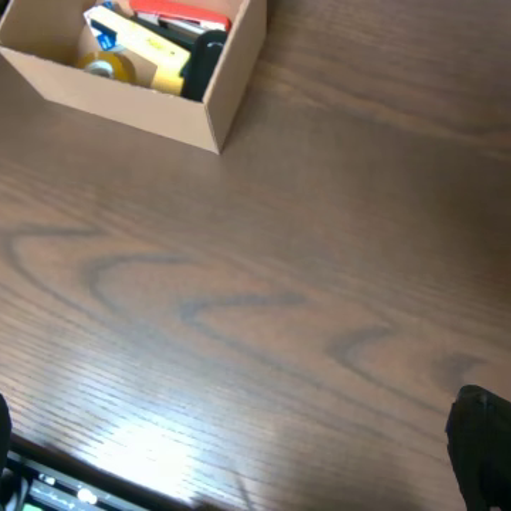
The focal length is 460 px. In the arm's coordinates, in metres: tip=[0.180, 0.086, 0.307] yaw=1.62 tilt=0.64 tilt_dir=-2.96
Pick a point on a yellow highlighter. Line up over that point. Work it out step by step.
Yellow highlighter: pixel (135, 37)
Going straight down, the gripper lands at: (257, 365)
Error right in the picture ≈ -0.112 m
Error up in the picture ≈ 0.302 m
Picture right, in the arm's axes = (cos(yaw), sin(yaw)) = (cos(1.62), sin(1.62)) = (-0.049, 0.999)
Picture up, in the arm's axes = (-sin(yaw), cos(yaw)) = (-0.999, -0.049)
Move = error right · picture right + error up · picture up = -0.112 · (-0.049, 0.999) + 0.302 · (-0.999, -0.049) = (-0.296, -0.127) m
Goal = tip + move = (0.180, 0.086) + (-0.296, -0.127) = (-0.116, -0.041) m
Length of the move = √((-0.296)² + (-0.127)²) = 0.322 m
Lined up before the move (within 0.02 m)? 0.322 ≥ 0.02, so no
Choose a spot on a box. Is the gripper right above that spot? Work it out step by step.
Box: pixel (44, 40)
Going straight down, the gripper lands at: (257, 365)
Error right in the picture ≈ -0.196 m
Error up in the picture ≈ 0.295 m
Picture right, in the arm's axes = (cos(yaw), sin(yaw)) = (cos(1.62), sin(1.62)) = (-0.049, 0.999)
Picture up, in the arm's axes = (-sin(yaw), cos(yaw)) = (-0.999, -0.049)
Move = error right · picture right + error up · picture up = -0.196 · (-0.049, 0.999) + 0.295 · (-0.999, -0.049) = (-0.285, -0.210) m
Goal = tip + move = (0.180, 0.086) + (-0.285, -0.210) = (-0.105, -0.124) m
Length of the move = √((-0.285)² + (-0.210)²) = 0.354 m
Lined up (within 0.02 m)? 0.354 ≥ 0.02, so no
